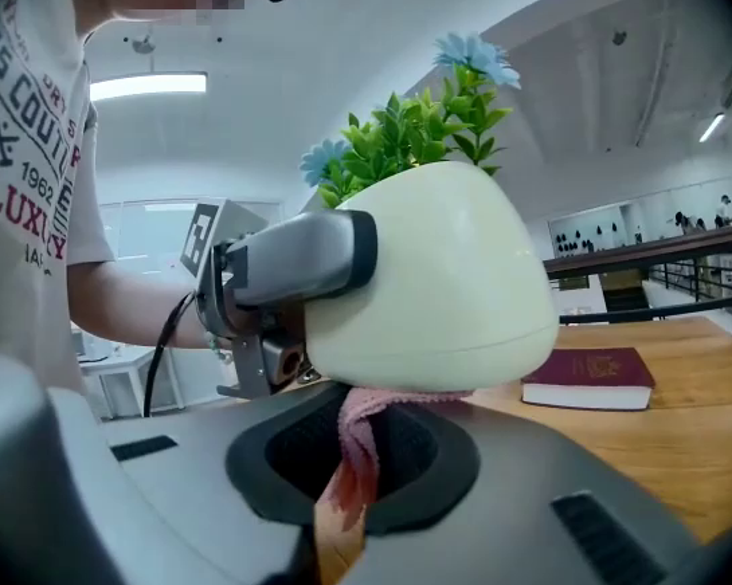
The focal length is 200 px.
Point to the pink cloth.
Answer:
(357, 444)

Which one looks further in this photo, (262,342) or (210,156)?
(210,156)

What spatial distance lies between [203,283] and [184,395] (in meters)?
2.623

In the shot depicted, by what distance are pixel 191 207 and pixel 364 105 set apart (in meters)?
2.122

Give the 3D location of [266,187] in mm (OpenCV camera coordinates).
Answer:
(-1300, -1374, 2308)

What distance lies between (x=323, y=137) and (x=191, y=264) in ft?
7.852

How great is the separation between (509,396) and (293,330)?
1.294 feet

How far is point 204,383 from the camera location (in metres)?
1.786

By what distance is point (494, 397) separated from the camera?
320mm

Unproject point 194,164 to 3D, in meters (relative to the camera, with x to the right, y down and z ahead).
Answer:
(-2.079, -1.535, 1.739)

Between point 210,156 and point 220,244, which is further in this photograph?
point 210,156

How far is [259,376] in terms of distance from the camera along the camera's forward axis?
5.37 inches

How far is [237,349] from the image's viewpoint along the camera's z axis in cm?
14.0

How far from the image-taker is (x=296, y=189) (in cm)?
252.9

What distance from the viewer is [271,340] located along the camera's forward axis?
137 mm

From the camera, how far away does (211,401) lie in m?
1.805

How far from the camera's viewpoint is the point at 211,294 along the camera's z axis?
0.120 metres
